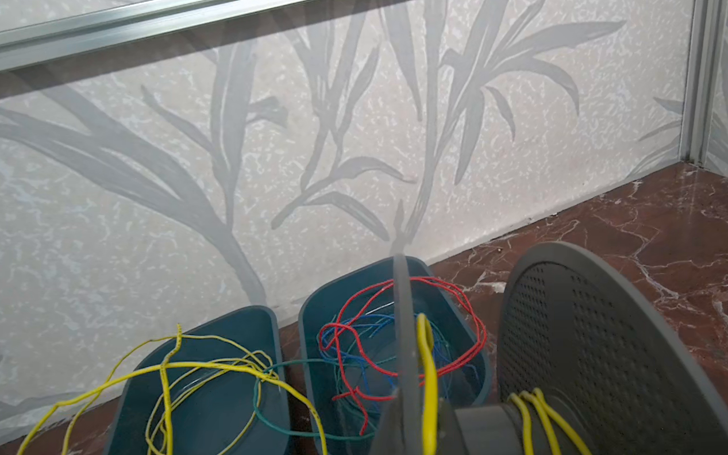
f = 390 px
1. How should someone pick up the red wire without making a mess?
Lift it slowly, freeing any tangles
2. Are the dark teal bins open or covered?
Open, with no lids
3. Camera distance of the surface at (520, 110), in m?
That's 0.57 metres.
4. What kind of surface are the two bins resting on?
A reddish-brown, marble-patterned surface
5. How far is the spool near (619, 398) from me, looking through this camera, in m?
Looks like 0.10 metres.
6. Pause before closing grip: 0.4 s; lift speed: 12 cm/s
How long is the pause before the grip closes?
The pause before the grip closes is 0.4 s.
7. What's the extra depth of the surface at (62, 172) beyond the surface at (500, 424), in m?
I'd say 0.36 metres.
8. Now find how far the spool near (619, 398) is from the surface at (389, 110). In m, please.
roughly 0.48 metres
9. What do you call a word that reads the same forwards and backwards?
A palindrome
